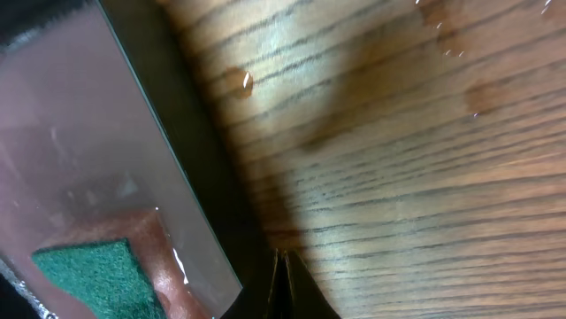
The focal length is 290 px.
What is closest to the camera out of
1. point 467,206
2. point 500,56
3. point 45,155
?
point 500,56

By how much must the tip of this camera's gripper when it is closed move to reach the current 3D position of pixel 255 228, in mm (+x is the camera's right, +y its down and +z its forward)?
(-11, -3, 37)

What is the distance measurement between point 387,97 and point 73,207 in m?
0.163

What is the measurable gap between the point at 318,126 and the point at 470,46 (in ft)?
0.186

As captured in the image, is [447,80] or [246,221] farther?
[246,221]

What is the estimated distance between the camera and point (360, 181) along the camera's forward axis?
119 mm

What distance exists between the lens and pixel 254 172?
0.126 meters

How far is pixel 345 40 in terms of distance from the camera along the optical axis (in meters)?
0.099

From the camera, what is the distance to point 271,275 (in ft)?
0.243

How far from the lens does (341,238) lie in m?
0.132

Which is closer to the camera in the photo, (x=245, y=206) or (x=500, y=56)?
(x=500, y=56)

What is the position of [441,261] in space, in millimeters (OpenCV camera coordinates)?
(72, 46, 128)

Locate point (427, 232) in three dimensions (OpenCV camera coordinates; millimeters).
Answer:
(64, 32, 123)

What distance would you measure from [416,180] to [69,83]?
0.493 feet

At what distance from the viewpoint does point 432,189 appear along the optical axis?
4.54 inches

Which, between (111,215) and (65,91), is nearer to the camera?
(65,91)

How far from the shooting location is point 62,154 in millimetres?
138

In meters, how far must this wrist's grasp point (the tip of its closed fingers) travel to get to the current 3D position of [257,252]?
0.033

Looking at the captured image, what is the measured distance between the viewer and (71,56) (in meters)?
0.116

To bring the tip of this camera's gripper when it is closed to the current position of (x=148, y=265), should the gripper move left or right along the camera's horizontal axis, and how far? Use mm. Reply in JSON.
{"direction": "left", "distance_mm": 60}

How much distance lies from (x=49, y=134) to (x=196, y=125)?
0.083 meters

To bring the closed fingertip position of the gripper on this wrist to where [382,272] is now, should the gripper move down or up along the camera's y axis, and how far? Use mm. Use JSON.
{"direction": "down", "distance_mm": 19}

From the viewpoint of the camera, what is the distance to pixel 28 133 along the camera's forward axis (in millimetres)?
136

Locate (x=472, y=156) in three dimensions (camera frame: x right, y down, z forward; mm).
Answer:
(73, -1, 107)

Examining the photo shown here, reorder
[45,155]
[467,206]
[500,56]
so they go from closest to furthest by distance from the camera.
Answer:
[500,56]
[467,206]
[45,155]

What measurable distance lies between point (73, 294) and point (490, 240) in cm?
18.6

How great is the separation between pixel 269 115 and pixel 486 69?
77 mm
